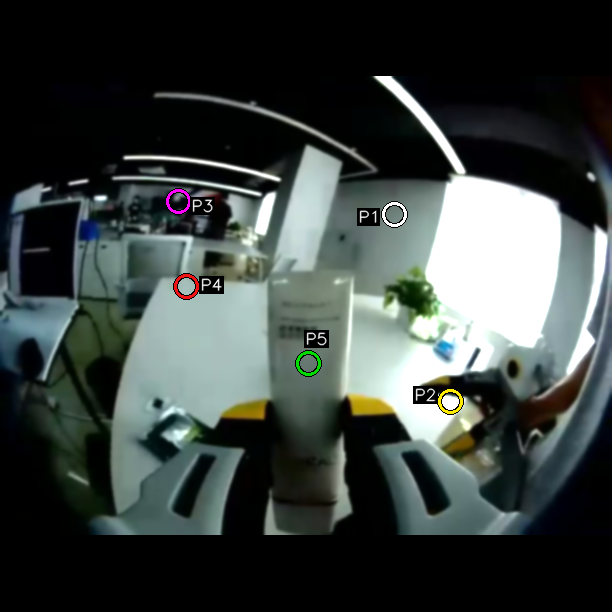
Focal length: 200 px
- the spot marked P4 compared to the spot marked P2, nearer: the spot marked P2
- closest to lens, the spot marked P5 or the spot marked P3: the spot marked P5
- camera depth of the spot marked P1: 269 cm
